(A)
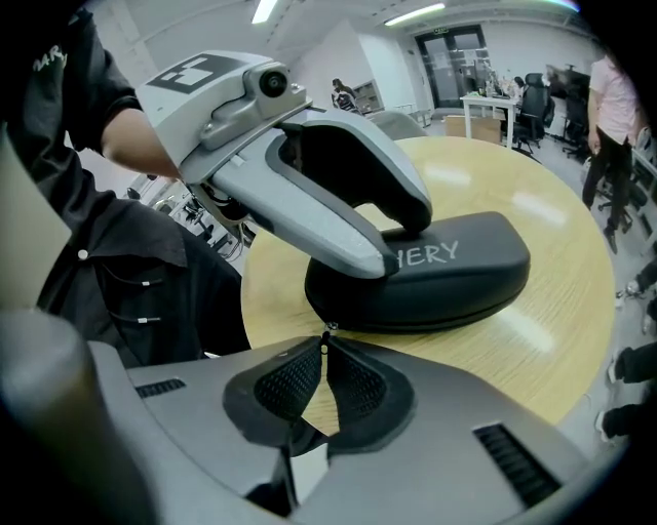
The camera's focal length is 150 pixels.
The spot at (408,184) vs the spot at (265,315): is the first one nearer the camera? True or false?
true

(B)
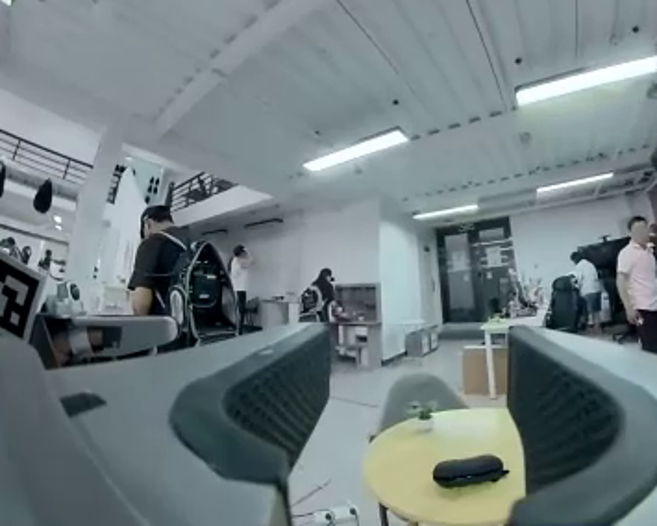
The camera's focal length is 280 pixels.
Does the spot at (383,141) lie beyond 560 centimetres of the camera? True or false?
false

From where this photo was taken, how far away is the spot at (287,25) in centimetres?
145.3 centimetres

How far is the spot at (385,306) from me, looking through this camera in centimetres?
487.3 centimetres

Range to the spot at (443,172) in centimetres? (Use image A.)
20.2 centimetres

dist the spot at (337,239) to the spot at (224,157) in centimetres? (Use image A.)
12.4 centimetres

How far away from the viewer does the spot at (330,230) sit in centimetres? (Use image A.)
10.6 centimetres

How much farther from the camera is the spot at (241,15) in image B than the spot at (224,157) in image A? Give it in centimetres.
146.9 centimetres

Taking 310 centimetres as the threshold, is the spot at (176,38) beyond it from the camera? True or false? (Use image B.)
false

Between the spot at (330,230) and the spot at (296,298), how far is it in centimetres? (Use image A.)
10.1 centimetres

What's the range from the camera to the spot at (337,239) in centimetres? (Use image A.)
10.5 centimetres

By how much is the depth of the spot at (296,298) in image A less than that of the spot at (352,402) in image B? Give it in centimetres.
305.5 centimetres

